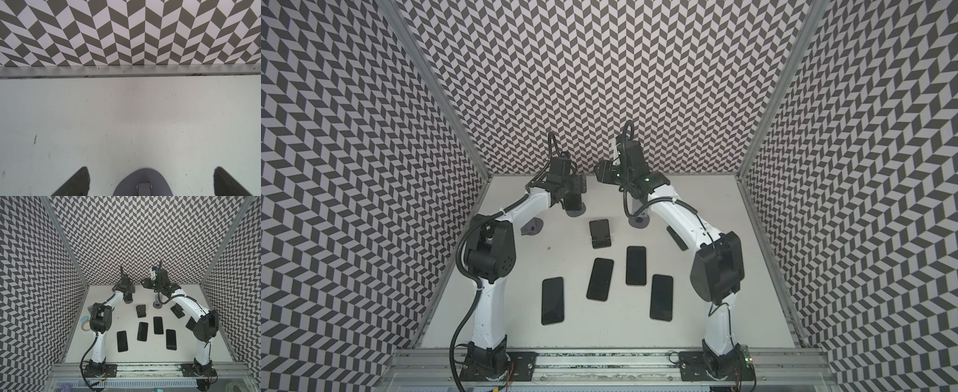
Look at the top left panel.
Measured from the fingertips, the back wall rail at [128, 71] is 217mm away.
